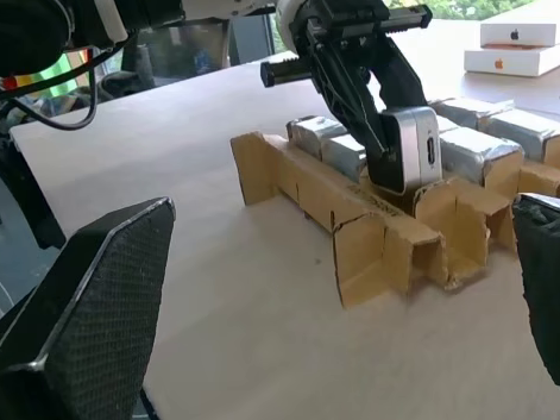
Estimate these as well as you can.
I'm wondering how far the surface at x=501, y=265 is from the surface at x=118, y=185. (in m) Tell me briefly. ~0.323 metres
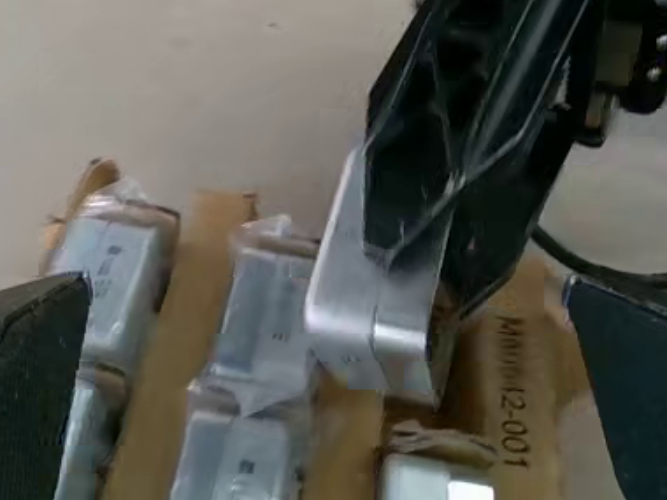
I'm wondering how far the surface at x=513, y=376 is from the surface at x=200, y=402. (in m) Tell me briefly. ~0.082 metres
